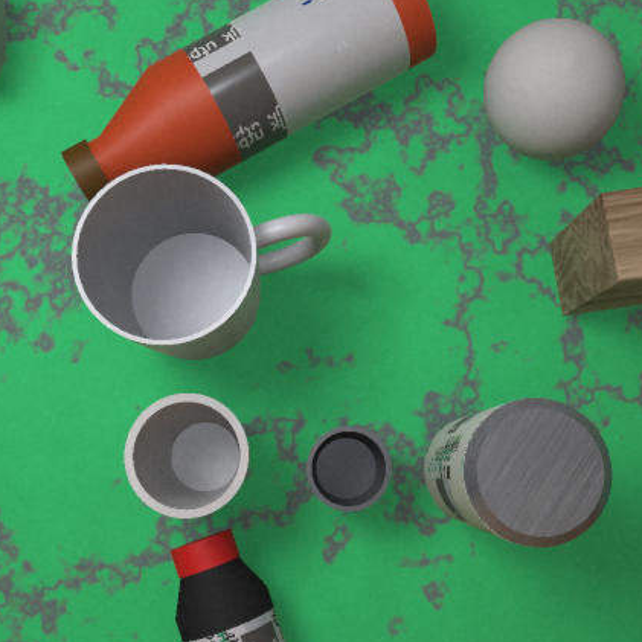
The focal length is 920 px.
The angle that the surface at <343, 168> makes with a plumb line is 90°.
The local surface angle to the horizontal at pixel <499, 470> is 0°.
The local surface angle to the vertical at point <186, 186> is 2°.
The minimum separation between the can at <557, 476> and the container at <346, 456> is 19 mm.
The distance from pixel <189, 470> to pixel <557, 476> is 198 mm.
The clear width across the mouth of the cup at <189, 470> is 46 mm.
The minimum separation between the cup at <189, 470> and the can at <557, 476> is 81 mm.
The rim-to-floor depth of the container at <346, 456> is 41 mm.
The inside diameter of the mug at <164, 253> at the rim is 71 mm.
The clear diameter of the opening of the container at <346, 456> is 34 mm.
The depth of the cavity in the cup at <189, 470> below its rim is 65 mm.
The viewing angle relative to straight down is 9°.
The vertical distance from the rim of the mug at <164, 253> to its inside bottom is 90 mm.
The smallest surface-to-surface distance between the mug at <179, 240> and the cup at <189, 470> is 18 mm.
